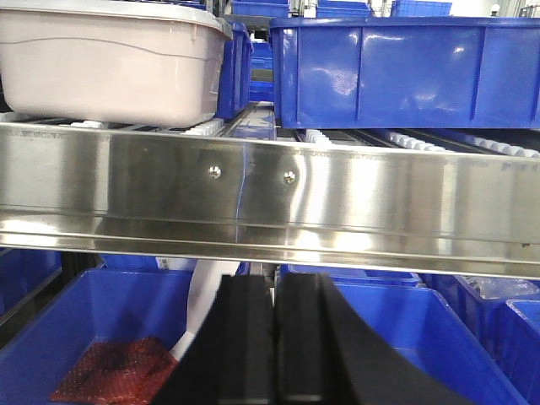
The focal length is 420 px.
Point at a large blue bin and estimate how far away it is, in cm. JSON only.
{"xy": [405, 71], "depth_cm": 66.4}
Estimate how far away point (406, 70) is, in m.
0.663
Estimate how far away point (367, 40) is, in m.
0.649
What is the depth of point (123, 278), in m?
0.968
